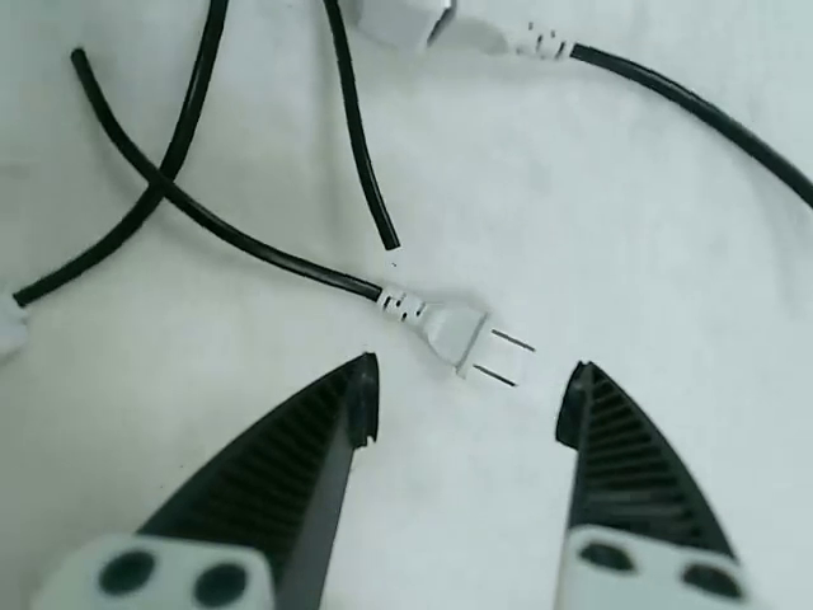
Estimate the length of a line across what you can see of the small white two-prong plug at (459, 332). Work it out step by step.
Actual size ≈ 5.0 cm
Opposite edges: (408, 291), (519, 380)
Size in the image = √((519 - 408)² + (380 - 291)²) = 142 px
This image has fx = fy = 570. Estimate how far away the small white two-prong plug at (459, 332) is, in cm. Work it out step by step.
Distance = focal length · actual size / size in the image = 570 · 5.0 / 142 = 20.1 cm
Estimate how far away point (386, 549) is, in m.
0.21
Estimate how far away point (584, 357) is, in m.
0.20
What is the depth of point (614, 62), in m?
0.17
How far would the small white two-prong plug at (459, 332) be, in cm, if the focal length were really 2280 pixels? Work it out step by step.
Distance = focal length · actual size / size in the image = 2280 · 5.0 / 142 = 80.3 cm
